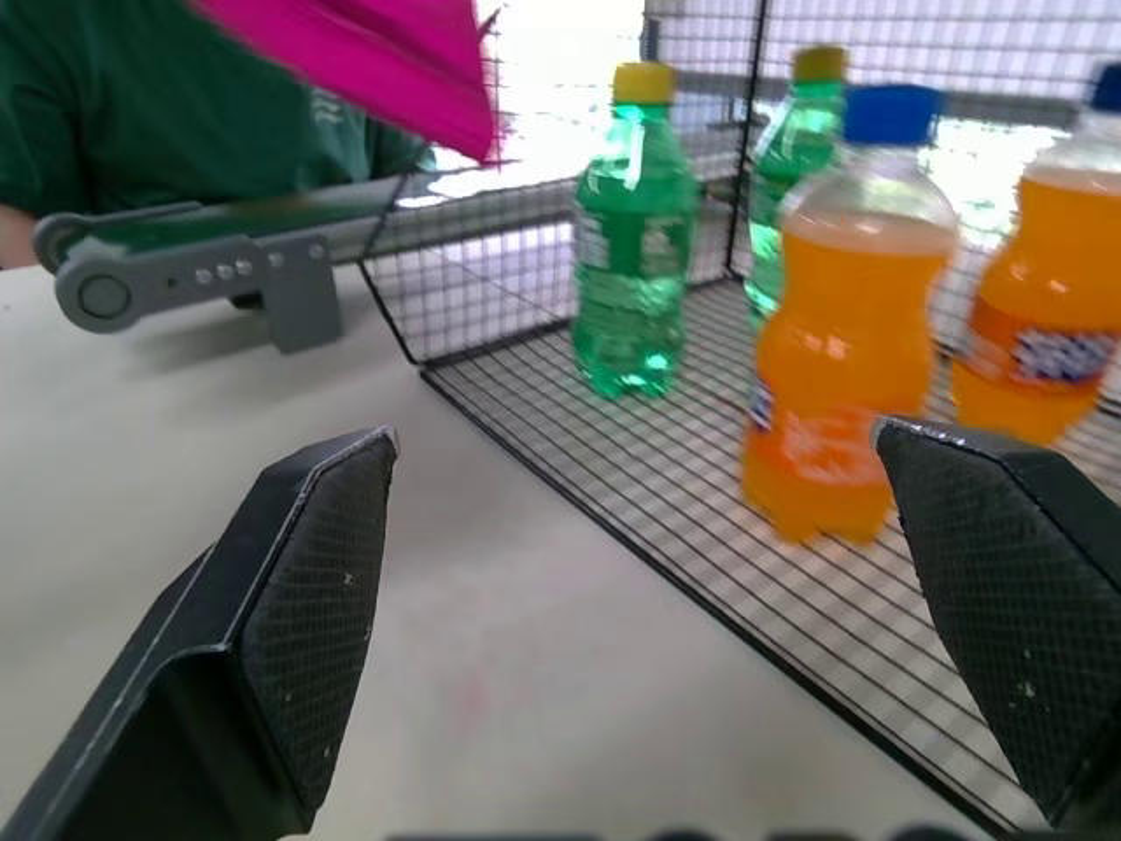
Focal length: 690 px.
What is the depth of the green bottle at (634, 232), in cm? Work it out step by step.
Real span: about 15.8 cm
Edges: (625, 392), (645, 62)
Apparent span = sqrt((645 - 625)^2 + (392 - 62)^2) = 331 px
Depth = focal length * real span / apparent span = 690 * 15.8 / 331 = 32.9 cm
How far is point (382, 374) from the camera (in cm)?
40.6
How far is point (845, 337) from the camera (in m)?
0.23
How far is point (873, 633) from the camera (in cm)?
23.3
